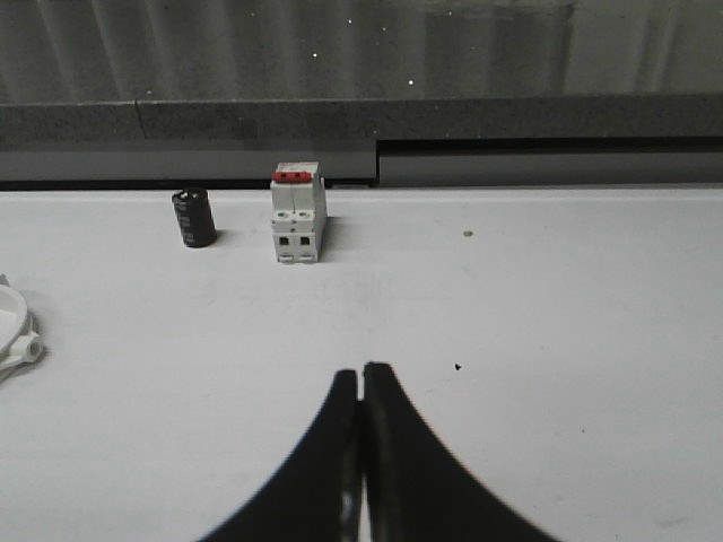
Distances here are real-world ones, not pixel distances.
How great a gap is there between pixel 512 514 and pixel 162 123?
538mm

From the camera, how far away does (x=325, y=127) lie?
0.525 metres

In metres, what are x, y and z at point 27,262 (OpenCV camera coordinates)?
(-0.287, 0.004, 0.487)

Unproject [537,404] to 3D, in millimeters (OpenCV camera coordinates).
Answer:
(107, 87, 333)

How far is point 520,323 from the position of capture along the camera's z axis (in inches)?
15.50

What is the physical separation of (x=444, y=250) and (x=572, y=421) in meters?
0.192

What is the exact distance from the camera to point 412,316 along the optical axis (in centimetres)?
40.6

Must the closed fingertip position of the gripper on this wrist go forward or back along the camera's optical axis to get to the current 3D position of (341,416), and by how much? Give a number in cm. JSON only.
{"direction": "back", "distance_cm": 2.5}

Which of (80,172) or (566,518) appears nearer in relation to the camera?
(566,518)

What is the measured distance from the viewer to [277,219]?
44.8 cm

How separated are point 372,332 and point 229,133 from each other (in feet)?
0.857

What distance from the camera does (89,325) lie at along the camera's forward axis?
0.412 metres

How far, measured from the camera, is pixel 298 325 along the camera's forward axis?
1.322ft

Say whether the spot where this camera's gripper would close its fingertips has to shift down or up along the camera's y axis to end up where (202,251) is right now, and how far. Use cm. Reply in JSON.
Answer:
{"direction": "up", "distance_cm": 3.8}

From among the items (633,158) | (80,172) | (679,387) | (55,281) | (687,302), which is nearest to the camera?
(679,387)

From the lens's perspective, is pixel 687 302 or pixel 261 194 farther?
pixel 261 194

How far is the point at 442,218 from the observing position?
0.520 m

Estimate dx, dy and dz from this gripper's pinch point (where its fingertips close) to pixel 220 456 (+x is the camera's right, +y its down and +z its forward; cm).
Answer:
(-7.9, 7.9, 19.6)

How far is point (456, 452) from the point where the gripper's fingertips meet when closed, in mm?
212

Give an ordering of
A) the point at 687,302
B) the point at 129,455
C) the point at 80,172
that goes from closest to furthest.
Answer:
the point at 129,455 < the point at 687,302 < the point at 80,172

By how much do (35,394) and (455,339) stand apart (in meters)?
0.276

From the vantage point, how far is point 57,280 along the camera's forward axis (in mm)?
463

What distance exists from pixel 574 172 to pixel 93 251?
1.514 ft

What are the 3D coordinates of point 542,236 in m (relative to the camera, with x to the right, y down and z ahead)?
(0.161, -0.019, 0.487)

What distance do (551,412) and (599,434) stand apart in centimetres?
2.7

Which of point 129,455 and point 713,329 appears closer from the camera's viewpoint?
point 129,455

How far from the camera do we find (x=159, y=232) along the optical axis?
0.519 metres
